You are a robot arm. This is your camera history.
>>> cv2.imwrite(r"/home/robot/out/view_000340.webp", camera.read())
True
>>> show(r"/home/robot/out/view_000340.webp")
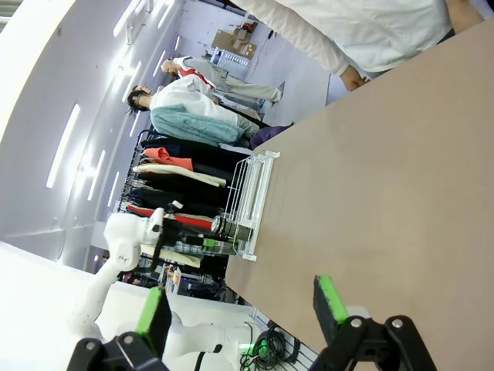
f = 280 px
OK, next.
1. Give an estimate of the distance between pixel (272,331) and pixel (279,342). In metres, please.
0.038
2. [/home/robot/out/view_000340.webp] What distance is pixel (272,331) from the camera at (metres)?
0.775
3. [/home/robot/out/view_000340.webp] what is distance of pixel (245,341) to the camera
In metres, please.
0.885
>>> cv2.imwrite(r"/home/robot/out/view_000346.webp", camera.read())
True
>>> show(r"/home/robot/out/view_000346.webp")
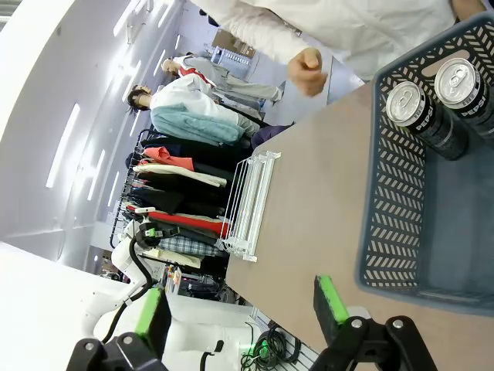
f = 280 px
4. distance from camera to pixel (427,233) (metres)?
0.351
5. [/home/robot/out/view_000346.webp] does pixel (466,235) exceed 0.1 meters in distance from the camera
Yep
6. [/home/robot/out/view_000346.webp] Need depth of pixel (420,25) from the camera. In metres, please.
0.393
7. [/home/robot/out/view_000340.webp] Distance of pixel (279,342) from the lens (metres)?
0.751
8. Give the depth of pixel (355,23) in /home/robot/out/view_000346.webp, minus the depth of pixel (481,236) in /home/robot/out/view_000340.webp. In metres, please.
0.159
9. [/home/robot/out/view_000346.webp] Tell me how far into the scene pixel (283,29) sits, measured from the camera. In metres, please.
0.523
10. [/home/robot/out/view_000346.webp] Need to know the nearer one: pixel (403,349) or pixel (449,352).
pixel (403,349)
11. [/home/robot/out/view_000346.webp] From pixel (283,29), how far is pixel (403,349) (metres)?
0.601
